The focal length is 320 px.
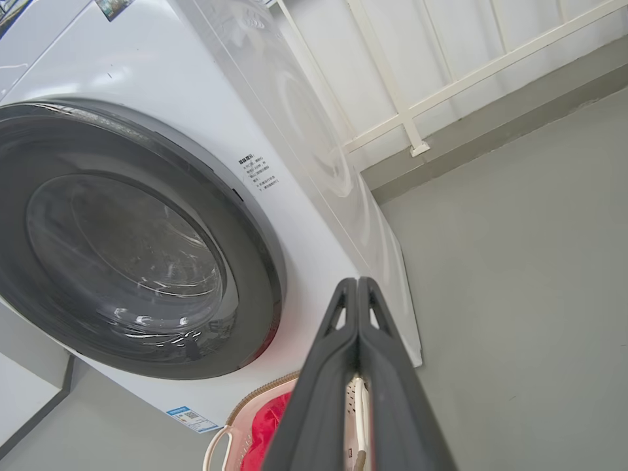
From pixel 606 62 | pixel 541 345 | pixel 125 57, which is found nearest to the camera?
pixel 125 57

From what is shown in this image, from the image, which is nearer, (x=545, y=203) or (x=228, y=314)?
(x=228, y=314)

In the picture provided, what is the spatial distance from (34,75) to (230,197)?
0.826 ft

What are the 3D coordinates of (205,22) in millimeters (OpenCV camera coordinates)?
(-119, -233, 356)

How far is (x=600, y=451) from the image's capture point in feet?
1.123

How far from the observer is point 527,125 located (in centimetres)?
102.6

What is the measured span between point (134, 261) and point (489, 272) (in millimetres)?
678

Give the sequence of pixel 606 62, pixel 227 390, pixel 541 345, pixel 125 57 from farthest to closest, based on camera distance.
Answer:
pixel 606 62 > pixel 227 390 > pixel 541 345 > pixel 125 57

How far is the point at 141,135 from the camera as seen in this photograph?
350mm

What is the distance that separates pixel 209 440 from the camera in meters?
0.768

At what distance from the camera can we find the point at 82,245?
21.09 inches

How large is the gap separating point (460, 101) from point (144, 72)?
3.745ft

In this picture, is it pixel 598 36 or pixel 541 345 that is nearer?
pixel 541 345

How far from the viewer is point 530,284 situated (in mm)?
580

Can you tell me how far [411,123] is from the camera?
3.596ft

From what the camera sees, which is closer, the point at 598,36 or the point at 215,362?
the point at 215,362

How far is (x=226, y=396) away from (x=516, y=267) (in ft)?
2.152

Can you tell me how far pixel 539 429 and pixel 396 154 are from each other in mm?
999

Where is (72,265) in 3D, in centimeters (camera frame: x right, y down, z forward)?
(-39.5, 4.9, 55.2)

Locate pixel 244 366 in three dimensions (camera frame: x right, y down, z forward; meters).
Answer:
(-0.118, 0.222, 0.553)

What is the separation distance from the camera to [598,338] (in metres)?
0.438

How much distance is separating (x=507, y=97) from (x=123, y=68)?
1254 millimetres

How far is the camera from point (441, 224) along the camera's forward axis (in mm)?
887
